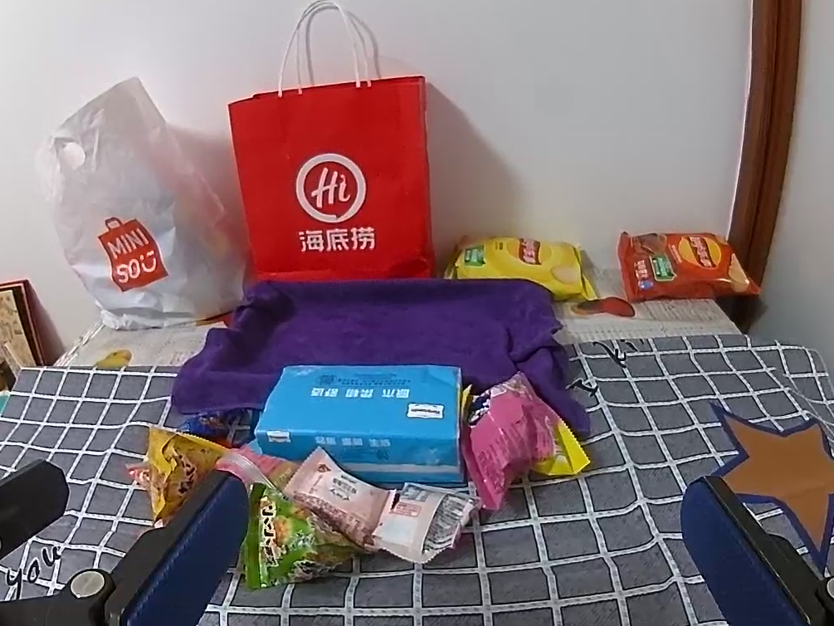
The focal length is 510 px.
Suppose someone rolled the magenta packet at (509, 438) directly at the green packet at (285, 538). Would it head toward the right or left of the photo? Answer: Left.
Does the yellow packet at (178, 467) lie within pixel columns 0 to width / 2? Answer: Yes.
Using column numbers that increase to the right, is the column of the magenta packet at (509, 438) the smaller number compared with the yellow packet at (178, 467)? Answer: No.
